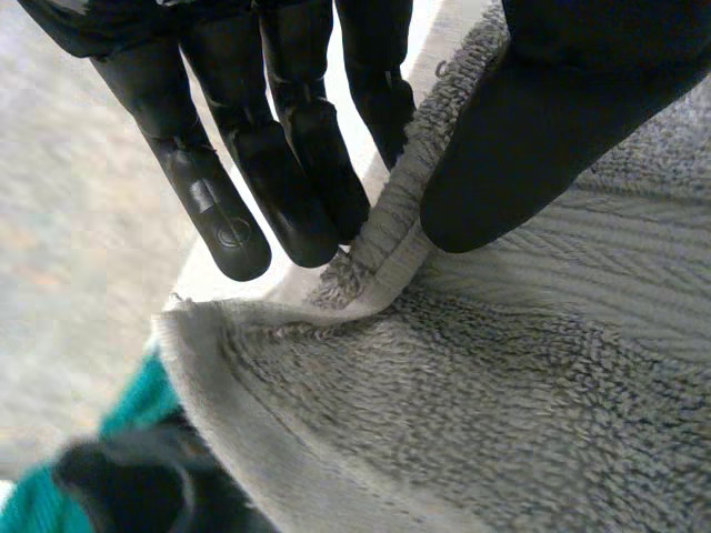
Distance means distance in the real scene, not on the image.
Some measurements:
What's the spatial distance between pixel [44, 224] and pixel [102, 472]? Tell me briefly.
Looks like 44.0 centimetres.
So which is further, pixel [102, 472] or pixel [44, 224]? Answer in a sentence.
Pixel [44, 224] is further away.
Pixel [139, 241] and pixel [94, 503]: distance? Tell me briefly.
Looks like 44.6 centimetres.
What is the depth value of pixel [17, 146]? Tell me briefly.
Around 51.0 centimetres.
